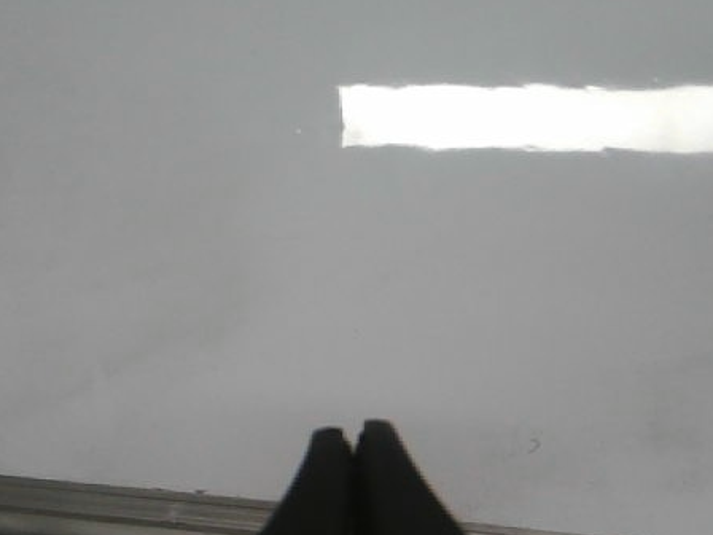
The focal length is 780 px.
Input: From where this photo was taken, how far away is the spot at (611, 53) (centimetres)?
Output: 27.5
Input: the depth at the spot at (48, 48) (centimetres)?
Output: 30.6
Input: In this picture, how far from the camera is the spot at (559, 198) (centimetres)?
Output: 26.3
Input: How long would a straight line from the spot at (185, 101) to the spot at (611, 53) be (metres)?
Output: 0.155
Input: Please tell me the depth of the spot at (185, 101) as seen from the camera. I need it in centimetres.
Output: 29.2
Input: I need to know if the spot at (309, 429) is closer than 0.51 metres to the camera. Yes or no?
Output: Yes.
